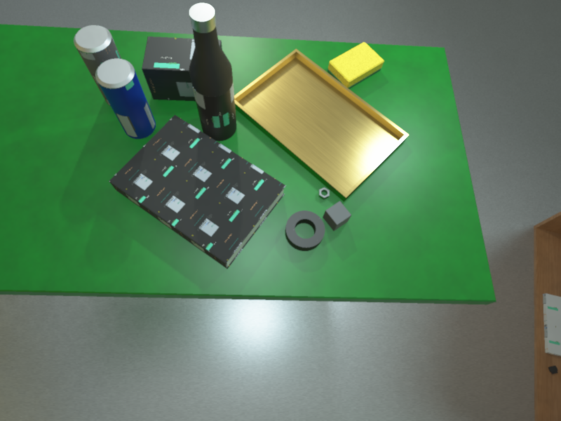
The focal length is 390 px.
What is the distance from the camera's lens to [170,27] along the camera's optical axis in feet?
6.595

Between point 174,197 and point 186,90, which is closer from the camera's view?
point 174,197

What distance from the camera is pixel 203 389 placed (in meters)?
1.361

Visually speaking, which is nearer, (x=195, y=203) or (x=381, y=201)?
(x=195, y=203)

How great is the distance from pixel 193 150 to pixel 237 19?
1714mm

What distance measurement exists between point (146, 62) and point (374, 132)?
0.399m

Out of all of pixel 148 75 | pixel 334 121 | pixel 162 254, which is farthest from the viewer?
pixel 334 121

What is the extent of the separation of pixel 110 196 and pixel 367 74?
0.500 m

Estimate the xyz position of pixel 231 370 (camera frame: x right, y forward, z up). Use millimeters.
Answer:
(-178, 1389, -576)

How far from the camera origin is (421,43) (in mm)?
2067

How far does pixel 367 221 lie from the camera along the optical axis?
2.027ft

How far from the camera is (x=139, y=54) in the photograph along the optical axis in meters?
0.724

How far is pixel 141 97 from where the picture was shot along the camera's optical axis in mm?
580

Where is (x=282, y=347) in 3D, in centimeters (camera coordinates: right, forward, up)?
(0.9, 143.0, -50.7)

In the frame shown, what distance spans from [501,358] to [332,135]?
128.0cm

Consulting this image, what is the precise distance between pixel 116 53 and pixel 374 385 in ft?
4.354

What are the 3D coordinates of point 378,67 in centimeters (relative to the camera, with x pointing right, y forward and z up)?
(18.3, 72.2, 26.8)

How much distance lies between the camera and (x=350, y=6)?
84.44 inches

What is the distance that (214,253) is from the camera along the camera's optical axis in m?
0.550

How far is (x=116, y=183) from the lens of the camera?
0.584m

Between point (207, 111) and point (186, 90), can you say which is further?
point (186, 90)

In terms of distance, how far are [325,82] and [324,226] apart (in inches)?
11.56

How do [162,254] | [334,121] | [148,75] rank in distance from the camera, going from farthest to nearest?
[334,121] > [148,75] > [162,254]
